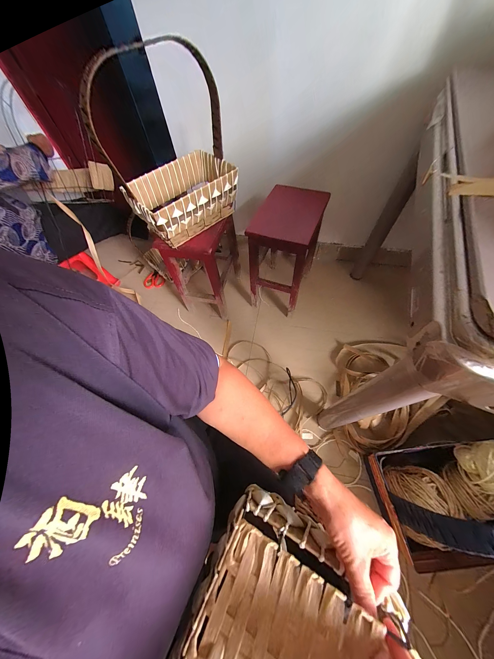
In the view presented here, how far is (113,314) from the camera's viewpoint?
17.2 cm

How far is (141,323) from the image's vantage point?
0.208 meters

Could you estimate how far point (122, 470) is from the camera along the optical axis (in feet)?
0.562

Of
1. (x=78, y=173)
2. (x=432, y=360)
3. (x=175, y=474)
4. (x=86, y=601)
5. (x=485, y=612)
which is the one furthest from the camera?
(x=78, y=173)

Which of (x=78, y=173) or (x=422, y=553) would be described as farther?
(x=78, y=173)

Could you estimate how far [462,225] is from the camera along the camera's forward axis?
11.48 inches

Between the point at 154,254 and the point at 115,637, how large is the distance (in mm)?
1374

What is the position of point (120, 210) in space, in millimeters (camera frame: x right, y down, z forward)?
(-703, -663, 1187)

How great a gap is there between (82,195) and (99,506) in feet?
4.946

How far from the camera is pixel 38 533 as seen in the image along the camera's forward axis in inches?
5.12

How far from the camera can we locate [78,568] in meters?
0.145

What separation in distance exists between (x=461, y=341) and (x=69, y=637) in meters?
0.410

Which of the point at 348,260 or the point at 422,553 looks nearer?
the point at 422,553

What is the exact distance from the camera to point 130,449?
0.174 m

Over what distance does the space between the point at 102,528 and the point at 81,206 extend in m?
1.593

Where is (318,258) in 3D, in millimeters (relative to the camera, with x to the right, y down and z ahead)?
(440, -440, 1319)

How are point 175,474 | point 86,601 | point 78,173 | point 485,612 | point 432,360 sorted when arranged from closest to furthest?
1. point 86,601
2. point 175,474
3. point 432,360
4. point 485,612
5. point 78,173

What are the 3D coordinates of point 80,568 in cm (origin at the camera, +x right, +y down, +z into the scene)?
(-11.4, 16.3, 14.6)

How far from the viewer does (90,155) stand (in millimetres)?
974

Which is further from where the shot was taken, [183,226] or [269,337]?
[269,337]

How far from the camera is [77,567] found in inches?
5.69

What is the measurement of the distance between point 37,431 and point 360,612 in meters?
0.325
